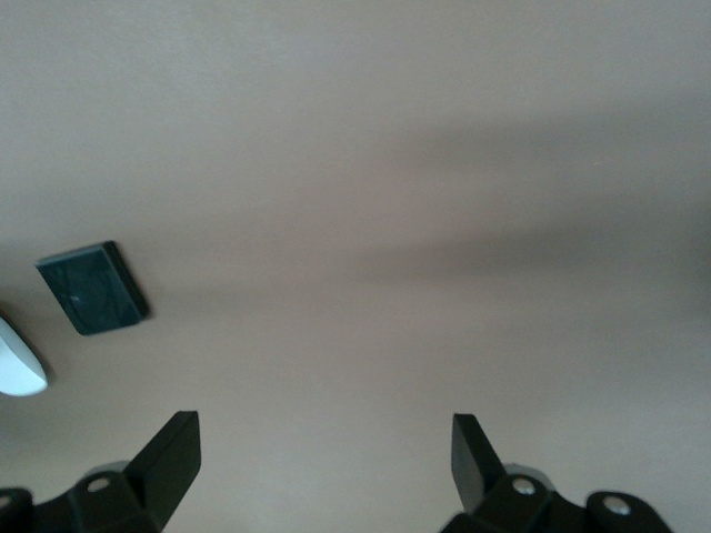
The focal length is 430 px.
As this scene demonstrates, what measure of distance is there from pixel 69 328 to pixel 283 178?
0.28 metres

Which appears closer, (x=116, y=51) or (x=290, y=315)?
(x=116, y=51)

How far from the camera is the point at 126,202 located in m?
0.38

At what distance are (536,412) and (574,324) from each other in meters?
0.11

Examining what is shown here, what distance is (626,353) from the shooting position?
420mm

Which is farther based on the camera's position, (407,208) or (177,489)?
(407,208)

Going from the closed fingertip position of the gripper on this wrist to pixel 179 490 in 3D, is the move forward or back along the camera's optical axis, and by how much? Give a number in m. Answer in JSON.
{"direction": "back", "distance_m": 0.030}

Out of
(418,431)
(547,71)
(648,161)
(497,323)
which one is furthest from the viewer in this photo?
(418,431)

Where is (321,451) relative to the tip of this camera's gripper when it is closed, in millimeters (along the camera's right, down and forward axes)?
(-31, 151, 328)

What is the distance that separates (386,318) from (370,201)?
4.58 inches

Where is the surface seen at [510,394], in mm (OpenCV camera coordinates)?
(159, 132, 447)

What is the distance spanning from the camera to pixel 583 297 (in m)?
0.40

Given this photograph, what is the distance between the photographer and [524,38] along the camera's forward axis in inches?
12.44

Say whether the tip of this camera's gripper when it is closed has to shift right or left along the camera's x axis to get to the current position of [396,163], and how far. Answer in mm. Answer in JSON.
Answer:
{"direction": "right", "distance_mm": 42}

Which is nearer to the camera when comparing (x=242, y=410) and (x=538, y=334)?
(x=538, y=334)

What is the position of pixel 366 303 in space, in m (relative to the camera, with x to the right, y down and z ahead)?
(0.007, 0.034, 0.412)

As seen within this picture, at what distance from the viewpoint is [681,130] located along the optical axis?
0.34 meters

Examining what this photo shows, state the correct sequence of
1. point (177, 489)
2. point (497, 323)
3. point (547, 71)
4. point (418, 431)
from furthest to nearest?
point (418, 431) > point (497, 323) > point (547, 71) > point (177, 489)

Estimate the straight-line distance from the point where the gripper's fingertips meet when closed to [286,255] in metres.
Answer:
0.25

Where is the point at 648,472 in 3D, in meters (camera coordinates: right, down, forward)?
(0.328, 0.231, 0.482)

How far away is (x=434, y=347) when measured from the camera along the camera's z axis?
42.8 cm

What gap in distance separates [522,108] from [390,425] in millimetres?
342

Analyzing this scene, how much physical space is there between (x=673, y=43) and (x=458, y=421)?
33.9 cm

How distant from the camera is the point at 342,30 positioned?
0.32 m

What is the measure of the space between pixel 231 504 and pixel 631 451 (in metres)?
0.47

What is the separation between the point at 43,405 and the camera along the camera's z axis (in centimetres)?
48.6

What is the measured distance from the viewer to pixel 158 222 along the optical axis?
0.39 m
